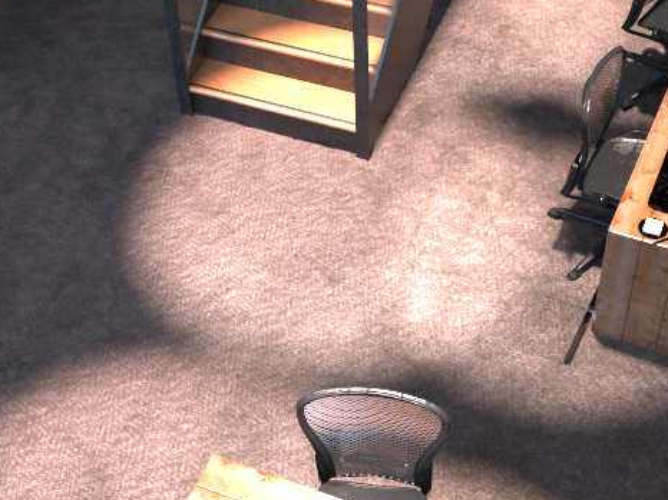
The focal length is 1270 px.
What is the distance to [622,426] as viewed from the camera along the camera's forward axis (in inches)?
235

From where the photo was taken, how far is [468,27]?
803 centimetres

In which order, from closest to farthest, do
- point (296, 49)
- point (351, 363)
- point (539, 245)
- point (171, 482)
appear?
point (171, 482) < point (351, 363) < point (539, 245) < point (296, 49)

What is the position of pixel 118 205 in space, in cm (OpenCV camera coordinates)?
(-121, -25, 706)

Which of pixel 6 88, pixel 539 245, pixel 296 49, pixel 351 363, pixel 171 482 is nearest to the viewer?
pixel 171 482

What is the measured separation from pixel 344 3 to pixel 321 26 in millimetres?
266

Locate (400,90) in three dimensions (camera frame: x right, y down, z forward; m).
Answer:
(0.40, -0.95, 7.58)

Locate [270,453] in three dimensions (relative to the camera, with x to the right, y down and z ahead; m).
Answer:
(-0.30, 0.94, 5.94)

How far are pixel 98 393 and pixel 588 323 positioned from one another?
8.04 feet

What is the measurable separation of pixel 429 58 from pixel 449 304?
1977mm

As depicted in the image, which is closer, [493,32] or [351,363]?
[351,363]

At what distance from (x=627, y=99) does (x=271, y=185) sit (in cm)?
215

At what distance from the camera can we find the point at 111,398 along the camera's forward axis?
6173mm

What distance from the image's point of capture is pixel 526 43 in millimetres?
7893

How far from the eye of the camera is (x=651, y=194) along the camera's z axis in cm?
595

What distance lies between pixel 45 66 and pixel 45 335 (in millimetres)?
2196

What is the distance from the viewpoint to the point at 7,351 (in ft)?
21.0

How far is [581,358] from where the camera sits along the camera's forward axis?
624 cm

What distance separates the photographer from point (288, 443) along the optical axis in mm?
5968

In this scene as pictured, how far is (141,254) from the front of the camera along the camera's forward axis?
22.3 feet

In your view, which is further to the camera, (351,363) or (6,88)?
(6,88)

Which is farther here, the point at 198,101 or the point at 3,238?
the point at 198,101

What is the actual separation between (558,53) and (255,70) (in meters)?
1.88
